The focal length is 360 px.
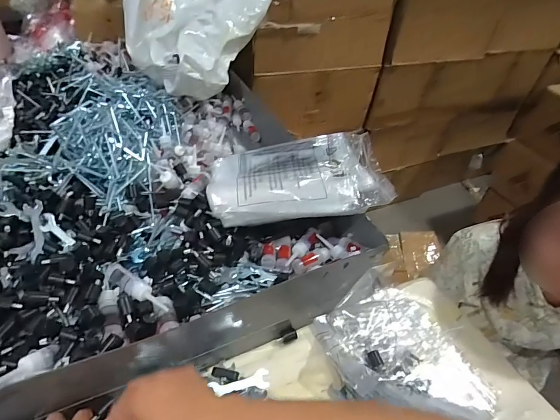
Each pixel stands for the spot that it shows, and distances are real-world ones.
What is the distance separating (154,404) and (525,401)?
568 millimetres

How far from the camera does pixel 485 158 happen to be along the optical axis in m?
2.079

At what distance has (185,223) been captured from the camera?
2.024 ft

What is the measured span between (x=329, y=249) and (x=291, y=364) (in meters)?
0.204

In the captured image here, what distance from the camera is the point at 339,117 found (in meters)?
1.385

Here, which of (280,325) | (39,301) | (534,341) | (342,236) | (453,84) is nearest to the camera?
(39,301)

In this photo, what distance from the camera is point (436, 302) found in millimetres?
670

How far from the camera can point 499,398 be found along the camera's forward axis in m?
0.560

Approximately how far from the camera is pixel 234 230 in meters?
0.662

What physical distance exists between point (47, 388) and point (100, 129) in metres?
0.431

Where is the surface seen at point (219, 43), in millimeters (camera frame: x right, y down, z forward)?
(-150, -412, 880)

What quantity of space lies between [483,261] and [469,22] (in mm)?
1275

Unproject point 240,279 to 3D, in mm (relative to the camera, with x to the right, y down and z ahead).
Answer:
(-67, 117, 600)

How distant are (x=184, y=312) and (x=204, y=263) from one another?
0.270ft

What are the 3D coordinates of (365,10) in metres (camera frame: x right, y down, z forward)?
(0.282, -0.663, 1.186)

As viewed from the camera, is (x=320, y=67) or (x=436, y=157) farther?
(x=436, y=157)

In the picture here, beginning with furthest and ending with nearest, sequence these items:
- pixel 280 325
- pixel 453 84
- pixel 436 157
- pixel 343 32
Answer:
1. pixel 436 157
2. pixel 453 84
3. pixel 343 32
4. pixel 280 325

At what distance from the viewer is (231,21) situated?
90.1cm

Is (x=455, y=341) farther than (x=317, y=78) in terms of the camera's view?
No

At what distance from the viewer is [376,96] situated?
142.7cm

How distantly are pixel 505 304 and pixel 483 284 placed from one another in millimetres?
61

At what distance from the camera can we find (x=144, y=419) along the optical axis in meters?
0.328

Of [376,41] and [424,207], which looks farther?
[424,207]
